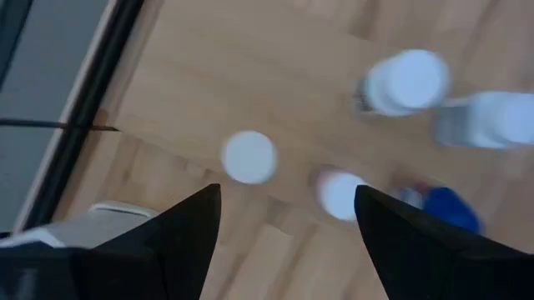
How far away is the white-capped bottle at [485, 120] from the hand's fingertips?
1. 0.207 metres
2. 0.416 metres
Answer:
1. 0.207 metres
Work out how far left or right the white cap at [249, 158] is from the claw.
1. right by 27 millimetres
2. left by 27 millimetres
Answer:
2. left by 27 millimetres
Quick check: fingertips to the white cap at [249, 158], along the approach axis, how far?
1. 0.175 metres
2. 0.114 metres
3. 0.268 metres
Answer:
2. 0.114 metres
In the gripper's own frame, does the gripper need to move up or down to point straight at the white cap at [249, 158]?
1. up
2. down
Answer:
2. down
